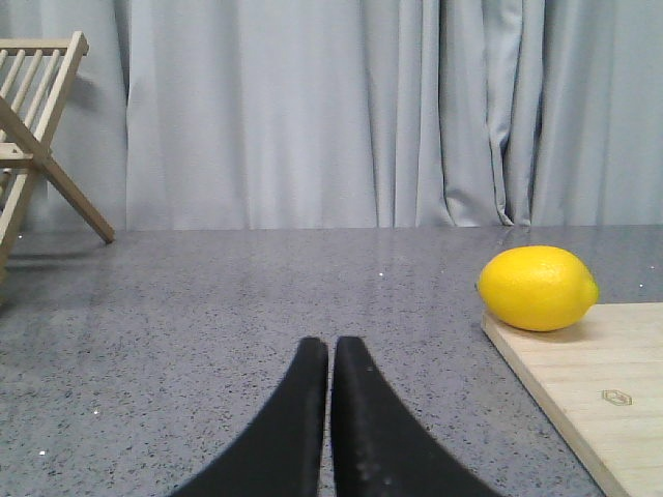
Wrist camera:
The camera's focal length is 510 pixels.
In the comparison between pixel 521,440 and pixel 49,278, the closer to the camera is pixel 521,440.
Measured from the camera, pixel 253,143 is 0.768 m away.
Along the camera's viewing axis, pixel 400,61 is 0.713 m out.
Pixel 629,37 is at a depth of 0.753 m.
The range from the camera to pixel 247,153 is 0.770 m.
The vector from pixel 342,448 to pixel 400,61 has a length of 0.682 m.
The distance from the camera to pixel 342,448 comes out to 0.094 m.
distance from pixel 521,440 to pixel 247,153 is roughly 0.573 m
